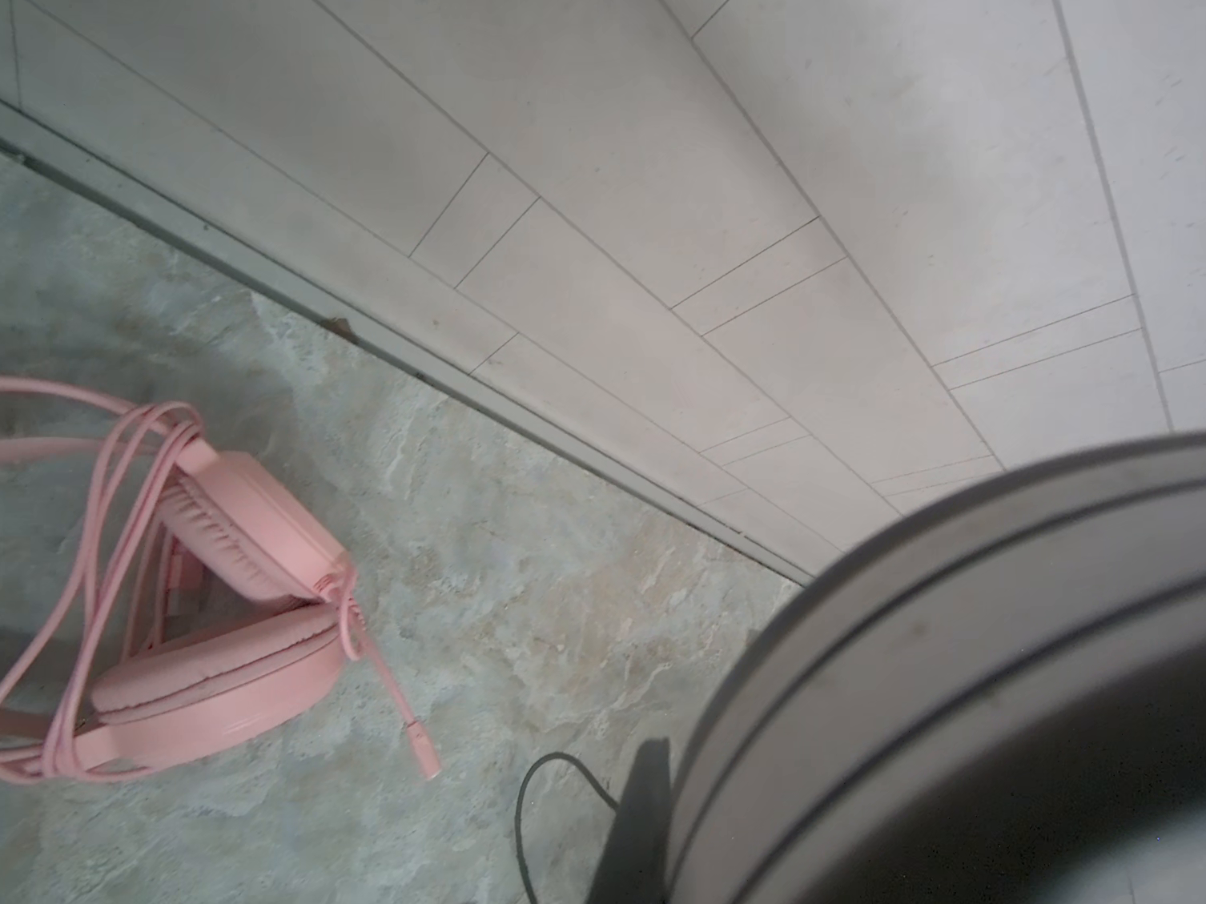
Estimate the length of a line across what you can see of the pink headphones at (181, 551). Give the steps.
Physical size ≈ 17.5 cm
Opposite edges: (180, 402), (183, 763)
Apparent size = sqrt((183 - 180)^2 + (763 - 402)^2) = 361 px
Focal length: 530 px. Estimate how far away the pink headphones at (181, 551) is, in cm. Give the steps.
Distance = focal length * physical size / apparent size = 530 * 17.5 / 361 = 25.7 cm
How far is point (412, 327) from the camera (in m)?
0.471
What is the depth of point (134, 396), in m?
0.330
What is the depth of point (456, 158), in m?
0.334
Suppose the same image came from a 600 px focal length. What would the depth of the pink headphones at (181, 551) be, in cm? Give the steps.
Distance = focal length * physical size / apparent size = 600 * 17.5 / 361 = 29.1 cm
